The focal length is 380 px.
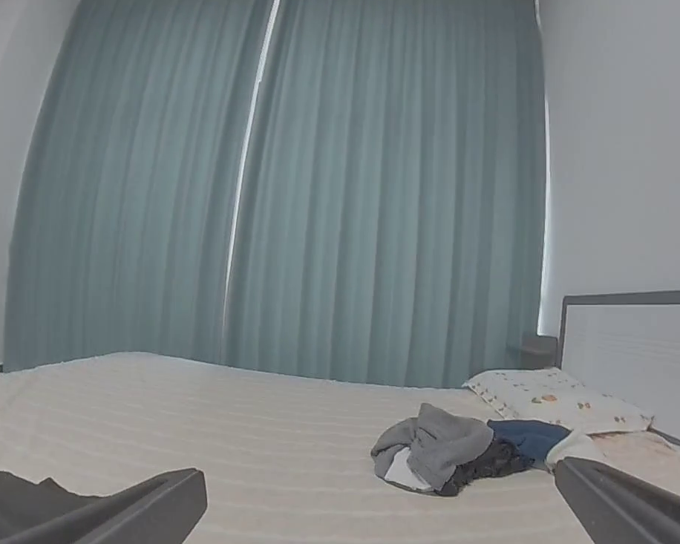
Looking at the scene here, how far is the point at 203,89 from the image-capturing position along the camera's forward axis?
84.81 inches

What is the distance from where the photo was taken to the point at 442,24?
209.5 centimetres

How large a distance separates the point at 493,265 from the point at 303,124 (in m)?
1.308

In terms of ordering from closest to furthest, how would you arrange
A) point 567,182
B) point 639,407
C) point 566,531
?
point 566,531
point 639,407
point 567,182

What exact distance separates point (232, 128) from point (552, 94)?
1854 millimetres

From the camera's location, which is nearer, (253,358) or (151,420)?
(151,420)

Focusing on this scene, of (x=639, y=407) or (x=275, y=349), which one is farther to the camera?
(x=275, y=349)

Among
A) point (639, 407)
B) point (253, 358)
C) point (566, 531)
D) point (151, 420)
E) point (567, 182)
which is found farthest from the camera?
point (253, 358)

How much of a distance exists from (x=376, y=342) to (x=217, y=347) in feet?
2.785

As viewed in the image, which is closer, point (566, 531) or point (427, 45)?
point (566, 531)

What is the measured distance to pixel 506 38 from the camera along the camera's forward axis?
205.3 cm

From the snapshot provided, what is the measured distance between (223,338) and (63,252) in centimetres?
120.7

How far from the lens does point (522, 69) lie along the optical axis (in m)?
2.029

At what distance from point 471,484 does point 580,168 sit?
1.558 metres

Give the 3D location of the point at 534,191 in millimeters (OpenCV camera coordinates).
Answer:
(1088, -456, 1977)

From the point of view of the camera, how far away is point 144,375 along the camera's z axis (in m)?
1.304

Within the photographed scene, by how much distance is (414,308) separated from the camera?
1979 millimetres

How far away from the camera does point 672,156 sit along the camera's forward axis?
0.943 meters

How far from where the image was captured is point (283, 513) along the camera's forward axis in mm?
553

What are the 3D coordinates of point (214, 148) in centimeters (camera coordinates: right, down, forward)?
(-72.0, -70.1, 211.2)

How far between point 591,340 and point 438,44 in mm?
1862

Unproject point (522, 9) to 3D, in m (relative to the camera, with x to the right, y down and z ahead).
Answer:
(1.167, -1.734, 2.058)

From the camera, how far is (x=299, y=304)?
2.019 m
